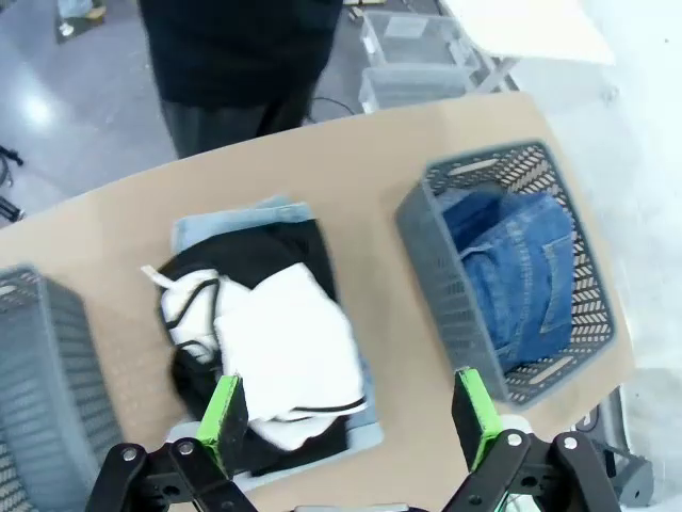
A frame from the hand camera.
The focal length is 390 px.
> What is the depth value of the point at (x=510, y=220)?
42.2 cm
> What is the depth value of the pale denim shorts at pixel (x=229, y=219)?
42.1 cm
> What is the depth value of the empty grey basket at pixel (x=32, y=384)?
37.3 cm
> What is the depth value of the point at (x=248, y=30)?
44.7 cm
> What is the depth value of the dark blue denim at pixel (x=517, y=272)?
40.6 cm
